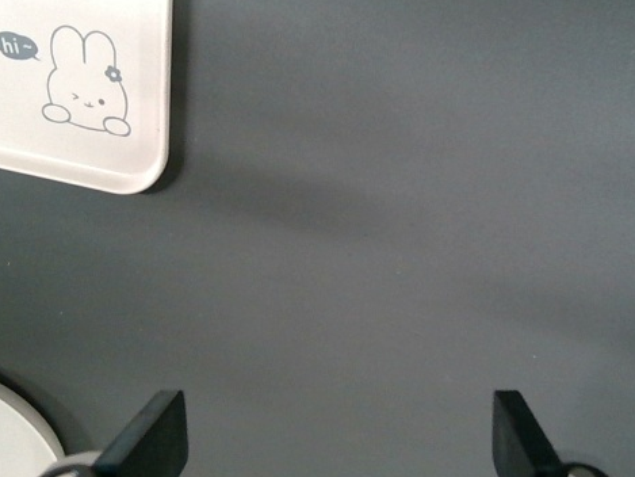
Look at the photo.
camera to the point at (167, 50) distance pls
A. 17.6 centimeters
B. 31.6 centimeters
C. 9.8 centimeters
B
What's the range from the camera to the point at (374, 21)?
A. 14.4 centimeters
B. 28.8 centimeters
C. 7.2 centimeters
B
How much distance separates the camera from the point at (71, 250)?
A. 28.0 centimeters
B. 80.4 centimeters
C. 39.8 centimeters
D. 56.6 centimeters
C
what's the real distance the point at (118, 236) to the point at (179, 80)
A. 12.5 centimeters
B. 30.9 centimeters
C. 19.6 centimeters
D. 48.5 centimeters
A
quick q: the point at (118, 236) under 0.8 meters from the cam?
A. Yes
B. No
A
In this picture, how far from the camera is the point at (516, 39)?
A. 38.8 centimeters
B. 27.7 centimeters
B
